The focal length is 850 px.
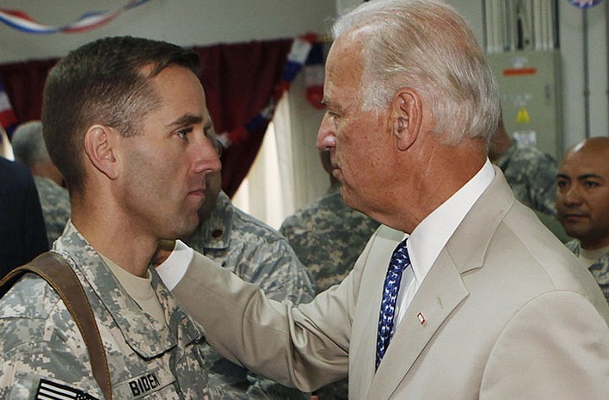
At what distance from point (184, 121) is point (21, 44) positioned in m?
6.77

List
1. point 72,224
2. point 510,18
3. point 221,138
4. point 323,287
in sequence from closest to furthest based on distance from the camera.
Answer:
point 72,224
point 323,287
point 510,18
point 221,138

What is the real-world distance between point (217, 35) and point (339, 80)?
613 cm

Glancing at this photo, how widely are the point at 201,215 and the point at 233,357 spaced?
0.61m

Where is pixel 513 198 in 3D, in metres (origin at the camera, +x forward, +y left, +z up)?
(1.65, -0.41, 0.00)

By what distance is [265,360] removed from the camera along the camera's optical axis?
2.03 meters

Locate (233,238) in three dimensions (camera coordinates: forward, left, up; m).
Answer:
(2.51, 0.21, -0.12)

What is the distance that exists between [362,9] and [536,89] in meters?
4.56

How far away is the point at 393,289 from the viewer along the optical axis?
1.76 metres

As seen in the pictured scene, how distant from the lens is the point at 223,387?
2.34 metres

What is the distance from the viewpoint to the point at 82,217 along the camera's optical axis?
1.65 metres

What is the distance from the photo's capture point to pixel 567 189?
369cm

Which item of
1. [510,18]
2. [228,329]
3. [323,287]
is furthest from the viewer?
[510,18]

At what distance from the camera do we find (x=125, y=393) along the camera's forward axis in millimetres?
1451

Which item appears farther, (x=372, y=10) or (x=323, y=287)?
(x=323, y=287)

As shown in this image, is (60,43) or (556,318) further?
(60,43)

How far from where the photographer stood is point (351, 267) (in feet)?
11.1

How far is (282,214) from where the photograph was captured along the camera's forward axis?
763 centimetres

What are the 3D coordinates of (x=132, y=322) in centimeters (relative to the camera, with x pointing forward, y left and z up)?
(156, 32, -23)

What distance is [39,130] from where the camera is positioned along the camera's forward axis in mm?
4682

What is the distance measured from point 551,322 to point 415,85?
497 millimetres

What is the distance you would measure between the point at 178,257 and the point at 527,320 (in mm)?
911

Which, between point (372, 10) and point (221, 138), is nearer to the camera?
point (372, 10)
